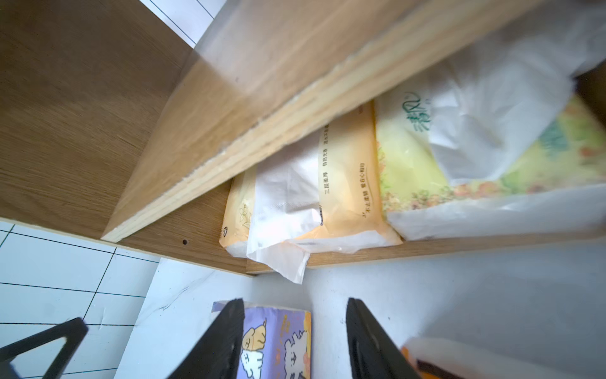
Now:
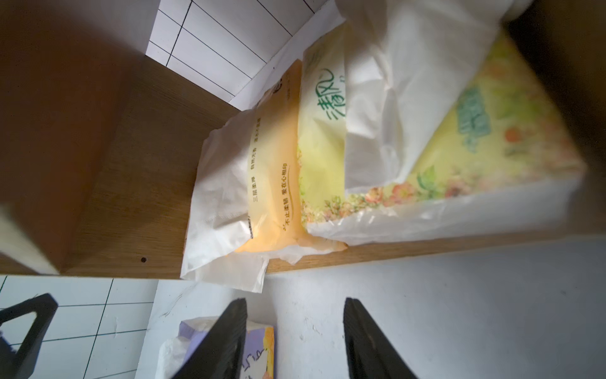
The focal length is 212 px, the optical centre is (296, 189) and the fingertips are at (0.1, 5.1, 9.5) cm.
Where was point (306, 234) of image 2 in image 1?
[384, 222]
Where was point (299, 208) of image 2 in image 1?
[380, 199]
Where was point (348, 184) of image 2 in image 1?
[452, 177]
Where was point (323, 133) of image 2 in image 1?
[412, 140]
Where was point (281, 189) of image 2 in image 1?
[360, 183]
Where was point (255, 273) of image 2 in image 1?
[297, 265]
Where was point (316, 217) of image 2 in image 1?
[402, 206]
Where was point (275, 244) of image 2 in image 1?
[350, 230]
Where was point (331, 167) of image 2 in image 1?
[419, 167]
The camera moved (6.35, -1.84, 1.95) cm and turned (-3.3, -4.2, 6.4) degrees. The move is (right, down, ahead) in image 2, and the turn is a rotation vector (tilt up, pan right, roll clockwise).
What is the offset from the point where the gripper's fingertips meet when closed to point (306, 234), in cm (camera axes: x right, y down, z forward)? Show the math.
Same point in image 1: (384, 222)
Lens distortion: small
With the camera's turn undone = (384, 222) rotated by (3.3, 4.2, -6.4) degrees = (405, 199)
Parallax in x = 405 - 306 = 99 px
Pixels from centre = 405 - 296 = 109 px
Depth = (focal length * move right - pixels from centre * move ahead) / parallax = (212 * 6.35 - 109 * 1.95) / 99 = (1346.2 - 212.55) / 99 = 1133.65 / 99 = 11.5 cm
Right of the camera: about 0.6 cm
Down from the camera: about 2.3 cm
Offset = (right, down, depth) - fingertips = (0.6, 2.3, 11.5) - (0.1, 5.1, 9.5) = (0.5, -2.8, 2.0) cm
Would closing now pinch that exact spot? no
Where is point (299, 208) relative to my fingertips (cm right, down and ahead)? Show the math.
Same point in image 1: (380, 199)
Lens distortion: small
With the camera's turn undone = (380, 199) rotated by (3.3, 4.2, -6.4) degrees = (398, 176)
Parallax in x = 398 - 299 = 99 px
Pixels from centre = 398 - 296 = 102 px
Depth = (focal length * move right - pixels from centre * move ahead) / parallax = (212 * 6.35 - 102 * 1.95) / 99 = (1346.2 - 198.9) / 99 = 1147.3 / 99 = 11.6 cm
Right of the camera = (x - centre x) * depth / focal length = (299 - 296) * 11.6 / 212 = 0.2 cm
Down from the camera = (y - centre y) * depth / focal length = (208 - 189) * 11.6 / 212 = 1.0 cm
Offset = (right, down, depth) - fingertips = (0.2, 1.0, 11.6) - (0.1, 5.1, 9.5) = (0.1, -4.1, 2.1) cm
Would closing now pinch that exact spot? no
